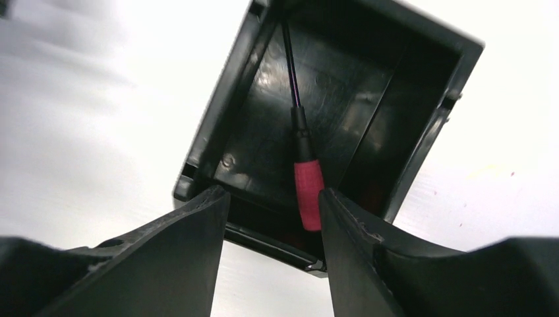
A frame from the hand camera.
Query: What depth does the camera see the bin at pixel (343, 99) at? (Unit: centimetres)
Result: 21.5 centimetres.
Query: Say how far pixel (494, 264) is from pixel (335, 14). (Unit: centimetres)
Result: 15.7 centimetres.
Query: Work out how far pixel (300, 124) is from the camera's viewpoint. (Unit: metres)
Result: 0.209 metres.
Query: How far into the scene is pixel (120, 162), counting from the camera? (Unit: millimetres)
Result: 222 millimetres.
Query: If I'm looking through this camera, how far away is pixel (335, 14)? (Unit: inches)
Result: 6.3 inches.
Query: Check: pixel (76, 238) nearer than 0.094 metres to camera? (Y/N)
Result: N.
